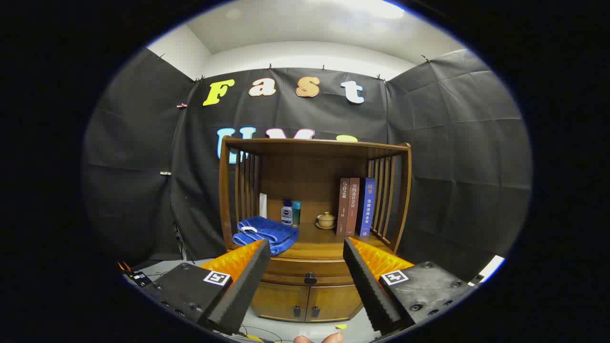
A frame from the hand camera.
<question>Tell me the distance from the camera to the dark round knob @ (310,277). (Unit: m) Number only.</question>
<answer>0.373</answer>
<question>Work out how far the countertop @ (314,246) is from the saucer @ (325,226). (Unit: m) Number only.</question>
<answer>0.172</answer>
<question>Quick one: depth of point (226,230)? (Unit: m) Number only.</question>
<answer>0.410</answer>
<question>Need to know if the saucer @ (325,226) is further from the camera than the folded blue towel @ (267,231).</question>
<answer>yep</answer>
<question>What's the difference between how far point (373,116) is and how far the countertop @ (314,246) is from the camera? (Unit: m) Number only.</question>
<answer>0.632</answer>
